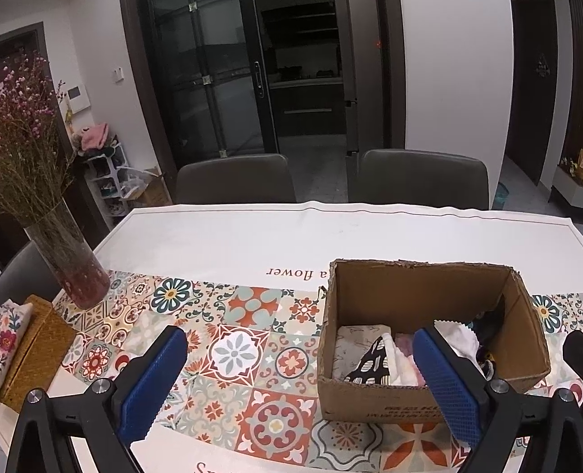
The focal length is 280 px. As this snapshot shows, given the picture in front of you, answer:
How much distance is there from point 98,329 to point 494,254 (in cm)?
87.1

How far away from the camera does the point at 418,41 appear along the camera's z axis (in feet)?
3.179

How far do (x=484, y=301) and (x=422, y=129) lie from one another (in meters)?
1.221

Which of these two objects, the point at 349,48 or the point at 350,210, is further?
the point at 349,48

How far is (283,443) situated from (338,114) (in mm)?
3457

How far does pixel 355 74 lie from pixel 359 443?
1.641 m

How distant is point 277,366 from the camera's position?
0.378 metres

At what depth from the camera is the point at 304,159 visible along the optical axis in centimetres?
289.9

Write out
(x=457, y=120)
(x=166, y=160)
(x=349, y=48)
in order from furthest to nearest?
(x=166, y=160) → (x=349, y=48) → (x=457, y=120)

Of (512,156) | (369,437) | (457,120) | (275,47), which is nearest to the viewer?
(369,437)

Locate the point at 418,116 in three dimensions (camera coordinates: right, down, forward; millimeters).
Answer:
(638, -619, 1210)

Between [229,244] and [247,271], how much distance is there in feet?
0.361

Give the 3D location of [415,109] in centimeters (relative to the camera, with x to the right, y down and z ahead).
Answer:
(61.7, -65.1, 119.0)

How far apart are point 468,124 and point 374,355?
140.1 centimetres

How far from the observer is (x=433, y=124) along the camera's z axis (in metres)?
1.211

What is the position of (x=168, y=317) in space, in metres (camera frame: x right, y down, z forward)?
(-0.237, 0.152, 0.477)

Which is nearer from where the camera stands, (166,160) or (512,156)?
(166,160)

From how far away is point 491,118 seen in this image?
107.2cm

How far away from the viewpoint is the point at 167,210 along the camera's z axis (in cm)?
83.3

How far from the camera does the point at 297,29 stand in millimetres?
2774

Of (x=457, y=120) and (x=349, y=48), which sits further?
(x=349, y=48)

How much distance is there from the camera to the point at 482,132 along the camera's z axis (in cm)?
113.9

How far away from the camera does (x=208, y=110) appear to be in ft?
5.211
